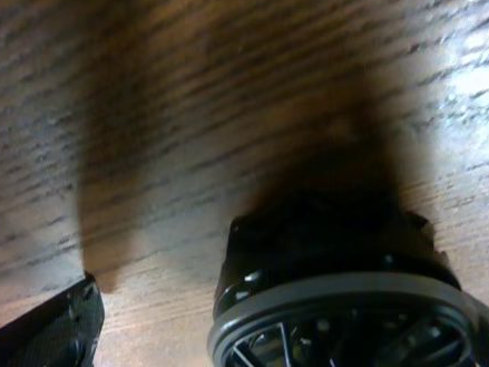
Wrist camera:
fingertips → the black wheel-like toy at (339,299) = 4.1 cm
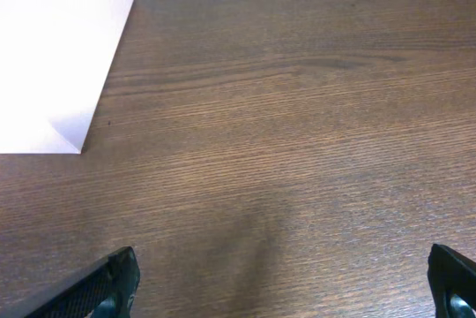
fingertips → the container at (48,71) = 19.2 cm
